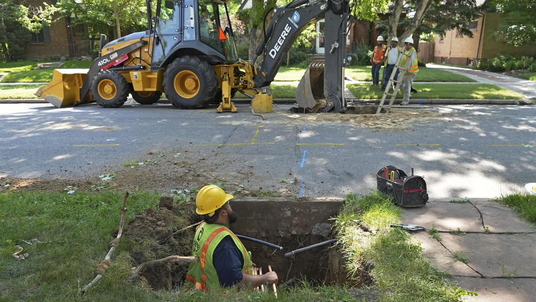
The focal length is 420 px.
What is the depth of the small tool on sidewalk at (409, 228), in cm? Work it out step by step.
Edge pixels: (390, 226), (425, 228)
Actual size ~ 35.2 cm
Size in pixels = sqrt((425 - 390)**2 + (228 - 226)**2) = 35 px
Distance = focal length * actual size / size in pixels = 420 * 35.2 / 35 = 422.4 cm
